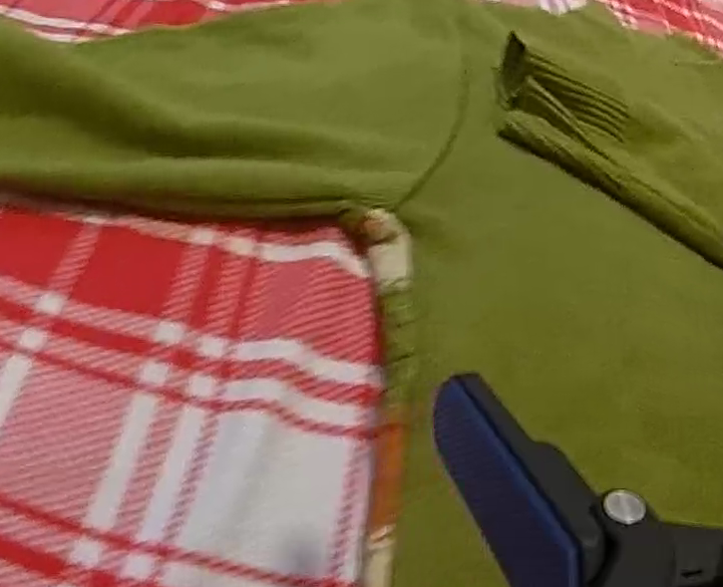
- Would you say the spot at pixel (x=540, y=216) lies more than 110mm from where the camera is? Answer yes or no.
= yes
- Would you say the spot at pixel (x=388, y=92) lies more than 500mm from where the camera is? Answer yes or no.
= no
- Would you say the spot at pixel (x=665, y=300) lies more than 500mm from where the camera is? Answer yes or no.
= no
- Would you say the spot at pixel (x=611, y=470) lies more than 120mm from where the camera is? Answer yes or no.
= yes
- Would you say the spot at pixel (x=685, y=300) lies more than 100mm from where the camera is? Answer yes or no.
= yes
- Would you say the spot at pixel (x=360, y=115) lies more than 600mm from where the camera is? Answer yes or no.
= no
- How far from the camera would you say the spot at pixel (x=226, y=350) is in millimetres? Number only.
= 182
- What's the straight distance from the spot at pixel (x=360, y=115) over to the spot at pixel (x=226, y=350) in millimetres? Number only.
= 121
